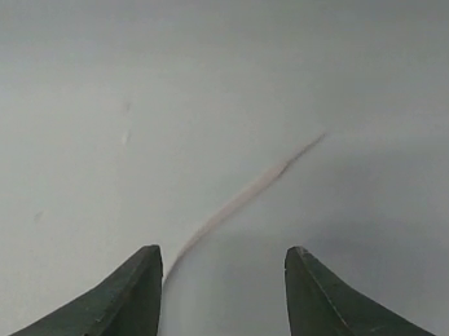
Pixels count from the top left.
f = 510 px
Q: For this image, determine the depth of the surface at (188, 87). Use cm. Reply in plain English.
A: From the look of it, the surface at (188, 87) is 20.2 cm from the camera.
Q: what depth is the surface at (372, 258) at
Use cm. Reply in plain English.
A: From the lens, the surface at (372, 258) is about 18.8 cm away.
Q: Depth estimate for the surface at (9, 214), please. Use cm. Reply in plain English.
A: In camera coordinates, the surface at (9, 214) has a depth of 19.6 cm.
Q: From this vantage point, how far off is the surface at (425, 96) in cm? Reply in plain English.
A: Measured from the camera, the surface at (425, 96) is 19.8 cm away.
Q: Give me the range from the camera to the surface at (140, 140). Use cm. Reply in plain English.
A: The photo places the surface at (140, 140) at a depth of 19.9 cm.
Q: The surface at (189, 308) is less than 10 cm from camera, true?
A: No.
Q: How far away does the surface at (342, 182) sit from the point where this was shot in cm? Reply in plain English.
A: The surface at (342, 182) has a depth from the camera of 19.3 cm.
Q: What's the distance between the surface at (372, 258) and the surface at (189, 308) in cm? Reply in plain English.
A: The distance from the surface at (372, 258) to the surface at (189, 308) is 7.1 cm.
